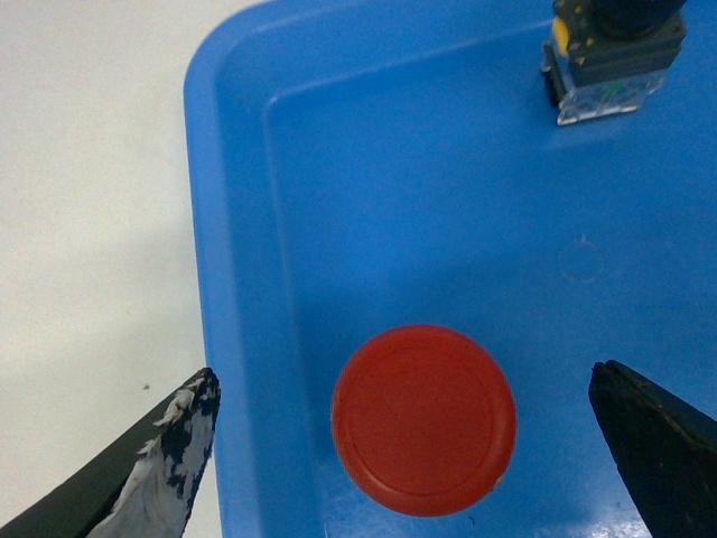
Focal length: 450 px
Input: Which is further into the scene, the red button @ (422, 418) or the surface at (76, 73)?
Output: The surface at (76, 73), by depth.
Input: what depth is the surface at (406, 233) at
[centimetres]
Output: It's roughly 17.6 cm from the lens.
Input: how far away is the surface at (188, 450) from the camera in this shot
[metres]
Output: 0.085 m from the camera.
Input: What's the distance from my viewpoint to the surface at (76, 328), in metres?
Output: Estimated at 0.187 m.
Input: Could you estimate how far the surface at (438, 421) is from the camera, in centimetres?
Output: Somewhere near 8.9 cm.
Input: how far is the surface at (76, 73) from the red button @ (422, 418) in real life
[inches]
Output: That's roughly 9.5 in.
